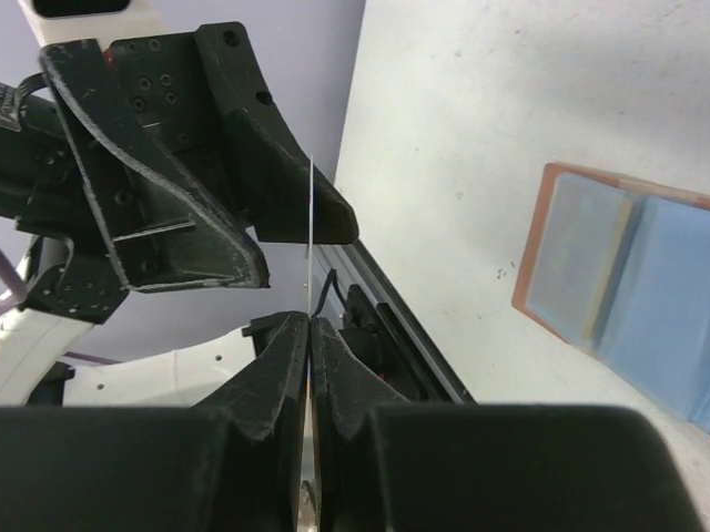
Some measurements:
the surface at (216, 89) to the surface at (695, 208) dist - 230 millimetres
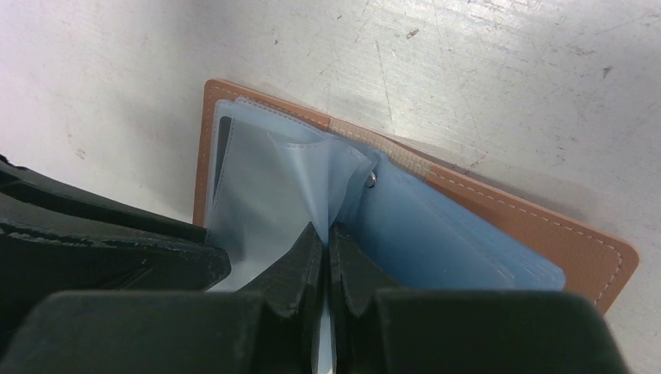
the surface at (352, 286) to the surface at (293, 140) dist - 77 millimetres
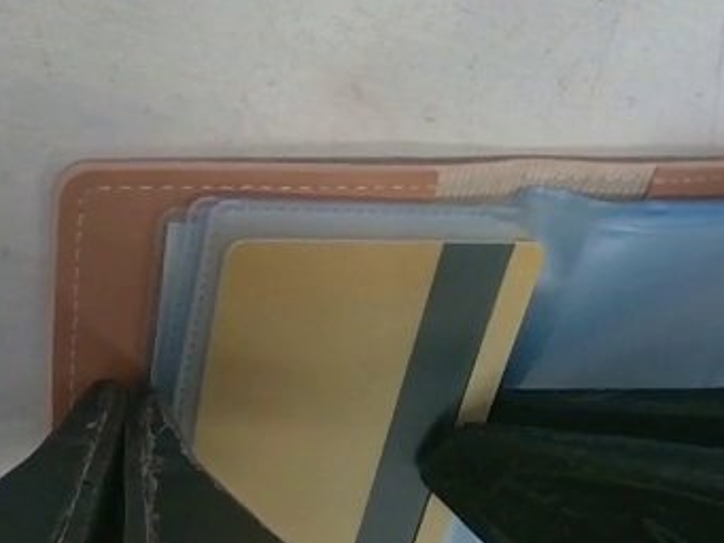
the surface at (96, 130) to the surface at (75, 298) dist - 27 millimetres
